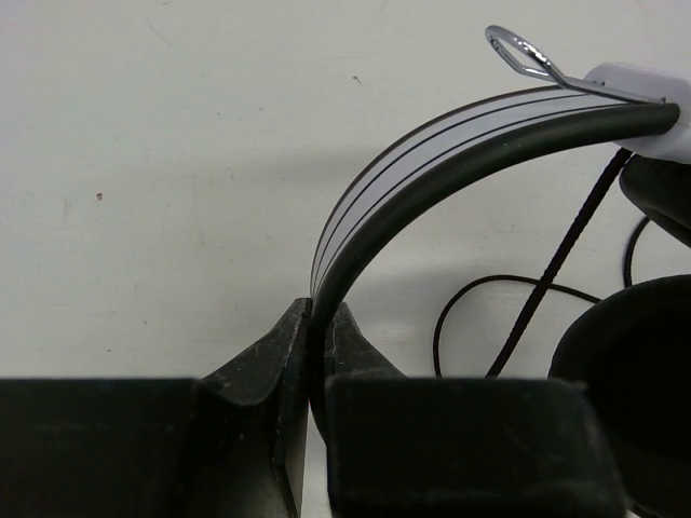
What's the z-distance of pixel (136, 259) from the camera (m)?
0.346m.

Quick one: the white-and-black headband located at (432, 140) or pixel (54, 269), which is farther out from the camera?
Pixel (54, 269).

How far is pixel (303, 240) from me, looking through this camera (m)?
0.349m.

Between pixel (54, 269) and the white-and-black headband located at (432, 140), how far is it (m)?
0.347m.

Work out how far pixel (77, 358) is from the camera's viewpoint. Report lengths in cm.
32.9cm.

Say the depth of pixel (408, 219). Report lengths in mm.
102mm.

